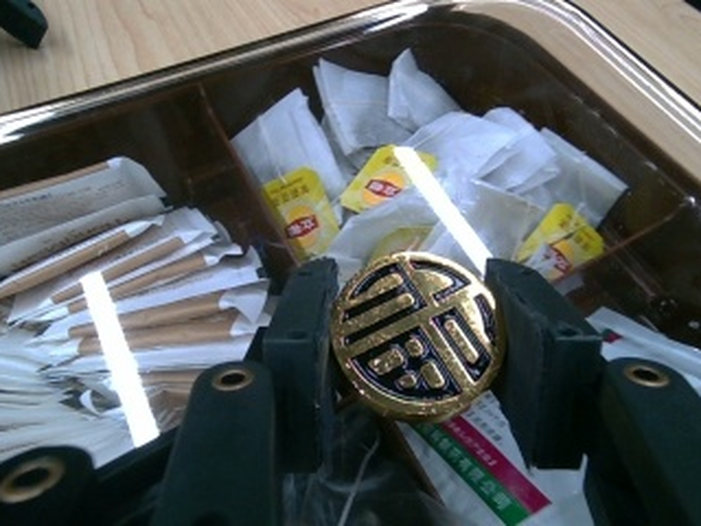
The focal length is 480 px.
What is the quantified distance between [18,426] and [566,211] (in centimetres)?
18.4

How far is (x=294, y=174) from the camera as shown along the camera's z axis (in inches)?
6.91

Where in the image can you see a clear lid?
(664,99)

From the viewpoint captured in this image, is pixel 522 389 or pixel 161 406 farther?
pixel 161 406

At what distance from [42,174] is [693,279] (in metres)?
0.23

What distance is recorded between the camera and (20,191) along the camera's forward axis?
0.16m

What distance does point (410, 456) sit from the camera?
0.11 meters

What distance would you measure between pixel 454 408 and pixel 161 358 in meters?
0.09

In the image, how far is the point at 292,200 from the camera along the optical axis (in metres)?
0.18

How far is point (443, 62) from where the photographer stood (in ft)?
0.69

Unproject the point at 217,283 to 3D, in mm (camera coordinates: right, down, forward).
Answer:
(-42, 7, 153)

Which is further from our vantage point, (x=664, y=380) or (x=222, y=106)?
(x=222, y=106)

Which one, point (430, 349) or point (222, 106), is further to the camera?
point (222, 106)

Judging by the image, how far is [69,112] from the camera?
16.2cm

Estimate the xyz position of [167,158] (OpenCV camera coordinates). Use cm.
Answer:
(-7.1, -4.0, 18.8)

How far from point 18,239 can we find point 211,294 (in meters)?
0.07

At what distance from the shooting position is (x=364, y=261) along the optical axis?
155 mm

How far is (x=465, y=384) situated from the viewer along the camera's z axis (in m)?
0.08
